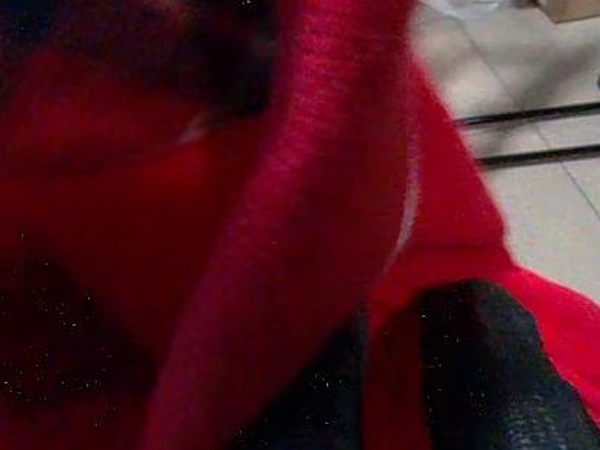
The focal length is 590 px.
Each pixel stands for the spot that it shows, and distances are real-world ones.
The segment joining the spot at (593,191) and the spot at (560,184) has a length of 0.057 m.
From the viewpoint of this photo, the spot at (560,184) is 0.994 m away.
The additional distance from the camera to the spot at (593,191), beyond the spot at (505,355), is 0.902 m.
